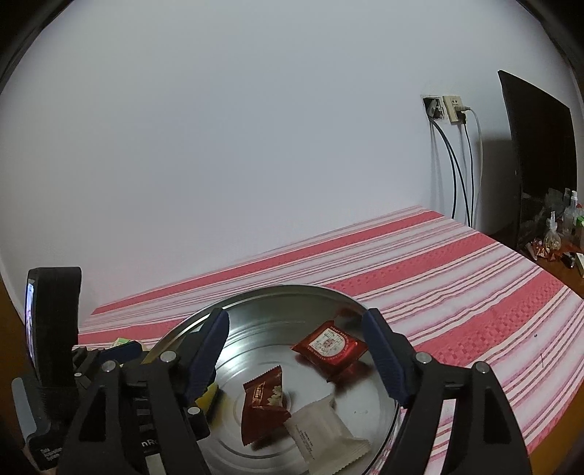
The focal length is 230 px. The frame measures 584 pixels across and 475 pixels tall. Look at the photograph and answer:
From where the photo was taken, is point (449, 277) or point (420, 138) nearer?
point (449, 277)

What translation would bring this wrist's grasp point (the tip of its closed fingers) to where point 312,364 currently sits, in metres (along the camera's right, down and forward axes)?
(0.021, 0.088, 0.091)

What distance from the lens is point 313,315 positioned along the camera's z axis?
25.4 cm

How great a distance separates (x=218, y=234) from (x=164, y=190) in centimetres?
18.1

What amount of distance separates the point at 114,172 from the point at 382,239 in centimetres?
69.8

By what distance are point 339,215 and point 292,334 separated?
0.362 meters

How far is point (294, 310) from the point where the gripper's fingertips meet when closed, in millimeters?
143

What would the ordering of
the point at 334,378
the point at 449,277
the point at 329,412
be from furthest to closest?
the point at 449,277, the point at 334,378, the point at 329,412

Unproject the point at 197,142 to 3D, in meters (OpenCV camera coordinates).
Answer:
(-0.220, -0.243, 0.450)

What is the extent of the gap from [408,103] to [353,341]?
1.894 feet

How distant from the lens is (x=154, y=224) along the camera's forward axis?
519 mm

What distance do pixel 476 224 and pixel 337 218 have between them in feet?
1.684

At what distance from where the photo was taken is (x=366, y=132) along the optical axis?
18.67 inches

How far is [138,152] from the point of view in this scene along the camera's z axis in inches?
17.48

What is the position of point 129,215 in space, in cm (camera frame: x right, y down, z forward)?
(-44.8, -8.9, 50.3)

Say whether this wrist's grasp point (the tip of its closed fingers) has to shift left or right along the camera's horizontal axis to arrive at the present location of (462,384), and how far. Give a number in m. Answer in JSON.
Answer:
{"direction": "right", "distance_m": 0.061}

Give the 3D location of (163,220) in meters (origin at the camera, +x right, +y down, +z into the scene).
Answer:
(-0.336, -0.070, 0.519)

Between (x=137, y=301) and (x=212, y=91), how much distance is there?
0.583 meters

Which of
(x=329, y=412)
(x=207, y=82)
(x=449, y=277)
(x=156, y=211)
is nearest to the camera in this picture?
(x=329, y=412)

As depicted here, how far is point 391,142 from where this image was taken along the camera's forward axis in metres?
0.484

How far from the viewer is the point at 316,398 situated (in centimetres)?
18.2

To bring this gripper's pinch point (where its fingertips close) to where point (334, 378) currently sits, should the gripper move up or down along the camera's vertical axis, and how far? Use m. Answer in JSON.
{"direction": "down", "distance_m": 0.091}

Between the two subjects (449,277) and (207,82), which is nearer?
(449,277)

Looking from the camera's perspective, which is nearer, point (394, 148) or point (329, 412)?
point (329, 412)

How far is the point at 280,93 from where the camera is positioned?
431 millimetres

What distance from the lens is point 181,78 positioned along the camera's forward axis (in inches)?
14.78

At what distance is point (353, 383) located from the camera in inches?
7.10
